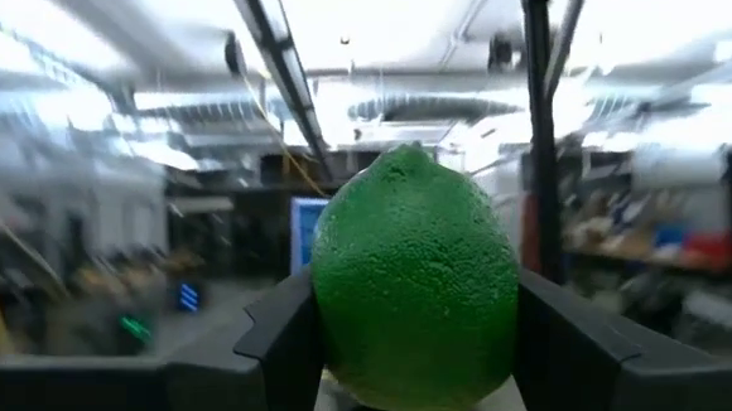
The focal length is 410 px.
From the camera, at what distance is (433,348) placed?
78 mm

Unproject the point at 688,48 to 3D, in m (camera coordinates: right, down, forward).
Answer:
(3.088, -1.504, 3.849)

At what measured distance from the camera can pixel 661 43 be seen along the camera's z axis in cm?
378.4

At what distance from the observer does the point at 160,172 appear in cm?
477.2

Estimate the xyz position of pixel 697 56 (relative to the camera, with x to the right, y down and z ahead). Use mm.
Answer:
(3229, -1457, 3915)

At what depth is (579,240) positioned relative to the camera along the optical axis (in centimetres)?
500.0

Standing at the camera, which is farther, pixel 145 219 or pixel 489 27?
pixel 145 219

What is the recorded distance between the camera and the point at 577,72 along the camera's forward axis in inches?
161.36

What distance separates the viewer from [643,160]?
4394 mm

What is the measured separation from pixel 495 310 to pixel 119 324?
5066 mm

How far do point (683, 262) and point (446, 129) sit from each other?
2713mm

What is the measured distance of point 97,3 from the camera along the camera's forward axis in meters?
3.015

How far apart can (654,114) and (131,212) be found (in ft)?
18.837

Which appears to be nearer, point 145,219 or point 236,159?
point 145,219

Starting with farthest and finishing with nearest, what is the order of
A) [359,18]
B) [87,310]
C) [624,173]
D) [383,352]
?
[624,173] → [87,310] → [359,18] → [383,352]

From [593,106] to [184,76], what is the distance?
438.4 cm

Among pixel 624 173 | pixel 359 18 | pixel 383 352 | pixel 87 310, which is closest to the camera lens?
pixel 383 352

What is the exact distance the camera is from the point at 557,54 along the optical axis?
2.341 ft

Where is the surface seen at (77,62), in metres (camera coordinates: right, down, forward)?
(-2.511, -1.247, 3.577)

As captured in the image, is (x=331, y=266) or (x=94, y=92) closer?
(x=331, y=266)

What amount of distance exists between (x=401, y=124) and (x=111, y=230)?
338.3cm

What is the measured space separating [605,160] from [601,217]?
2.212 feet

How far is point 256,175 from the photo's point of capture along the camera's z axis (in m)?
5.123
